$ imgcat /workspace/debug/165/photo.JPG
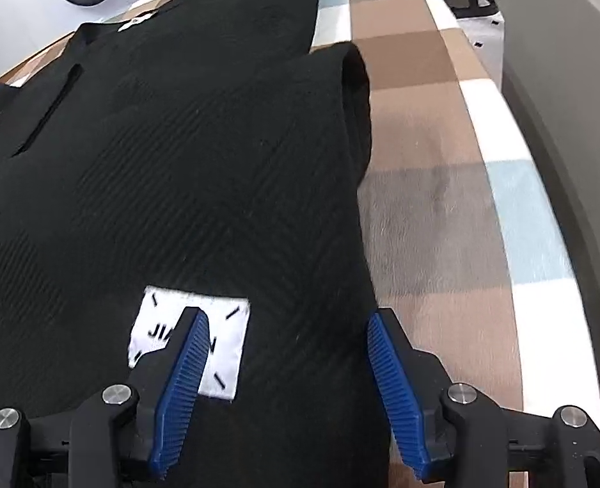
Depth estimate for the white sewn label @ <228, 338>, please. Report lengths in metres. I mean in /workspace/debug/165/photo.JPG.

0.146

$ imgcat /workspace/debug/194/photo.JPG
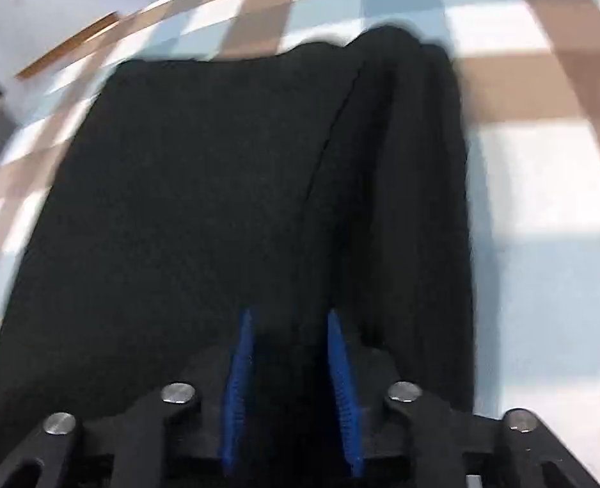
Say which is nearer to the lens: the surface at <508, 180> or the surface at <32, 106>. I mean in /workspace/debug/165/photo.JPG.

surface at <508, 180>

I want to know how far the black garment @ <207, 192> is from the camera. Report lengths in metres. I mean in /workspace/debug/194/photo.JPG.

0.199

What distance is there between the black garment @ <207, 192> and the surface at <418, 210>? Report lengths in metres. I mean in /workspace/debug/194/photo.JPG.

0.110

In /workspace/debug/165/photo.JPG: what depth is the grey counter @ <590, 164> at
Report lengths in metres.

0.190

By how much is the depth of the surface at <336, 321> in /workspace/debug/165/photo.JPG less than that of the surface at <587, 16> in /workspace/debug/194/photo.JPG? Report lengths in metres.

0.049

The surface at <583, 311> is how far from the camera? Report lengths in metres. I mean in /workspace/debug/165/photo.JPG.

0.119

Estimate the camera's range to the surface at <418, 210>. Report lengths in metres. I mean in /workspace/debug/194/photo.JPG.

0.140

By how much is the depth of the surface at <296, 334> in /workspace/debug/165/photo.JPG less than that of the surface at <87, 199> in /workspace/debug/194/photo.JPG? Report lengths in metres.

0.090

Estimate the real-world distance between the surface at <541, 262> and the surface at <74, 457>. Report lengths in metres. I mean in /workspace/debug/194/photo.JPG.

0.169

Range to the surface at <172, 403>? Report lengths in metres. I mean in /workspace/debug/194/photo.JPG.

0.075

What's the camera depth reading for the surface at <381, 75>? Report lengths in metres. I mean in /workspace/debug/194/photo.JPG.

0.182

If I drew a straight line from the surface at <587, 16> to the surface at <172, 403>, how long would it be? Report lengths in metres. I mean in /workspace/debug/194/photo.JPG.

0.321

